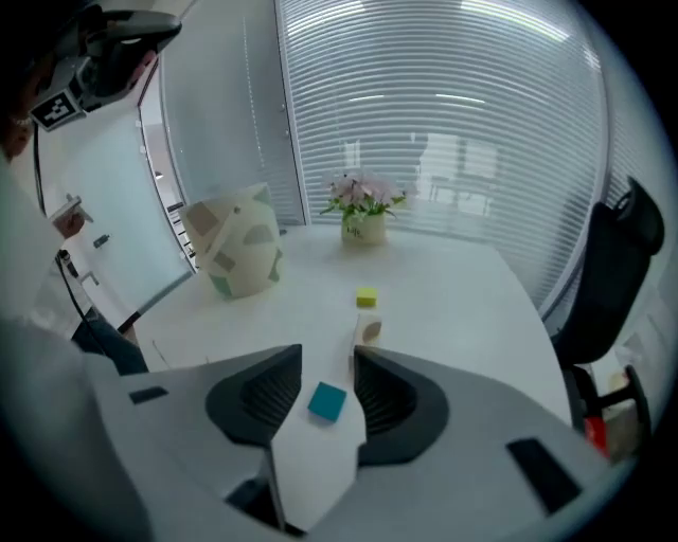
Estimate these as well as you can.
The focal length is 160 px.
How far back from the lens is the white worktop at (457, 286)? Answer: roughly 25.1 cm
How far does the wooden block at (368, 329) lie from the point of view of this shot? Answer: roughly 18.4 cm
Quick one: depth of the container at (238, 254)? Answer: roughly 24.1 cm
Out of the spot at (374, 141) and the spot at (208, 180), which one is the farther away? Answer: the spot at (208, 180)
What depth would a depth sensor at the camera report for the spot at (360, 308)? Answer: roughly 24.1 cm
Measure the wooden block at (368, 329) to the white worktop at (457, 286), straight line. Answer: roughly 19.9 cm
